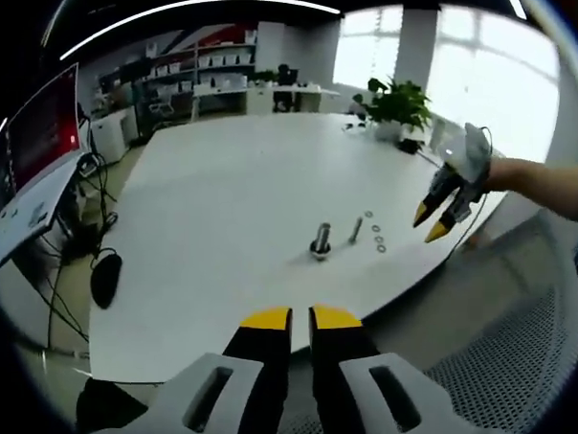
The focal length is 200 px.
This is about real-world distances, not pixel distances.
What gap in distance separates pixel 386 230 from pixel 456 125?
256.7cm

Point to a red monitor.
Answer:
[40, 137]

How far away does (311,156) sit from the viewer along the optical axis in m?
0.662

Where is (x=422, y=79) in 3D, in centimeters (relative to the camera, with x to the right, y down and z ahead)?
(190.3, -198.6, 193.3)

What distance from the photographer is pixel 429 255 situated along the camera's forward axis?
1.161 ft

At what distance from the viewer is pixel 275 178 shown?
535 millimetres

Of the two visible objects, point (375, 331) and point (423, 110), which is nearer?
point (375, 331)

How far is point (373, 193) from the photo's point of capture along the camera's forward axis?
0.521m

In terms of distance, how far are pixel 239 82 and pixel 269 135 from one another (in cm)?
261.4

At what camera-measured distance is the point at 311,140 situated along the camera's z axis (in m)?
0.797

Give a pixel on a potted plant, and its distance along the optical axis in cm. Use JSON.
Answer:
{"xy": [396, 106], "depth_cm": 78.6}

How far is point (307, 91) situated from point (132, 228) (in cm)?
335.9

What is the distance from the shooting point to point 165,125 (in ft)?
11.198

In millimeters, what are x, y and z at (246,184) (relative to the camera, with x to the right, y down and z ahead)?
(-109, -83, 507)

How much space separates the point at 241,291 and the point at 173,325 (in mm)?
121

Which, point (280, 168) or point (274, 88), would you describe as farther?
point (274, 88)

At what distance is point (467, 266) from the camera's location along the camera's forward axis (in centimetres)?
33.3

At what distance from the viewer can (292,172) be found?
1.857ft

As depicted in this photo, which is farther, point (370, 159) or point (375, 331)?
point (370, 159)
